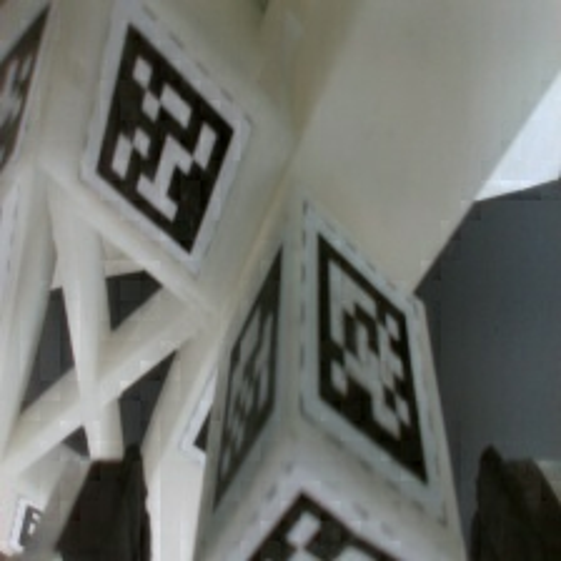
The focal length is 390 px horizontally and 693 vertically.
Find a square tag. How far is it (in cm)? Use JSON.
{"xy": [166, 144], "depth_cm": 7.5}
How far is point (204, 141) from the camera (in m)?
0.07
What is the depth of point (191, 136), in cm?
7.5
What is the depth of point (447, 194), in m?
0.07
